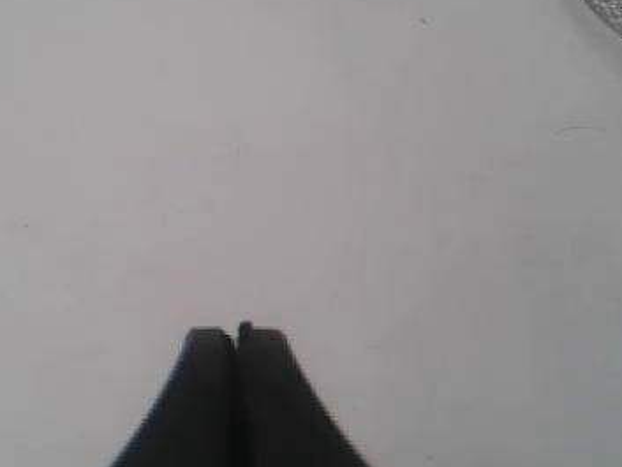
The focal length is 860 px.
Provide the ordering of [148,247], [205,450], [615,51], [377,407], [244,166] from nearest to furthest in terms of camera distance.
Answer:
[205,450], [377,407], [148,247], [244,166], [615,51]

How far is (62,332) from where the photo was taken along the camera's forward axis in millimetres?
286

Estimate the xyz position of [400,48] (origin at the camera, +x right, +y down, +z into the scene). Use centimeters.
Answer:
(4.1, -8.4, 39.5)

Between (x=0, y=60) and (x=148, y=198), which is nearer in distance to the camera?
(x=148, y=198)

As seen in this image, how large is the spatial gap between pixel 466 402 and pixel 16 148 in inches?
8.13

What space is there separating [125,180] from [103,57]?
91mm

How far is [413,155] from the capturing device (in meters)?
0.344

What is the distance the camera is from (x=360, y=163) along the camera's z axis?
1.123 ft

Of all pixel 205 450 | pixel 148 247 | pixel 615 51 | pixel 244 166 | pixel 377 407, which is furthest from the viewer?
pixel 615 51

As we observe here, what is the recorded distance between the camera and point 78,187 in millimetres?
335

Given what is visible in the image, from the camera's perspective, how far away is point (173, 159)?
0.346 metres

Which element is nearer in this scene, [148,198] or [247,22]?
[148,198]

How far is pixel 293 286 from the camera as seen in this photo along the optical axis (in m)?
0.299

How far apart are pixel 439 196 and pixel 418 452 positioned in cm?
10.5

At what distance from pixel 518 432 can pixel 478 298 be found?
1.92 inches

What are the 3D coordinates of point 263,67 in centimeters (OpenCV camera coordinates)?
(-2.1, -7.5, 38.7)

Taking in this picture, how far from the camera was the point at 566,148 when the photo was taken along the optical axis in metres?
0.346

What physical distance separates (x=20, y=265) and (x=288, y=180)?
10.5 cm

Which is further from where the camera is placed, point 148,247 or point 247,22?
point 247,22

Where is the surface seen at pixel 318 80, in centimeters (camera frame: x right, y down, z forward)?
(0.3, -6.7, 38.0)

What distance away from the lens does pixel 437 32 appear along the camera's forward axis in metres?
0.402

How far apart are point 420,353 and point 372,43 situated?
0.172m

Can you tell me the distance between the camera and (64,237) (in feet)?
1.040
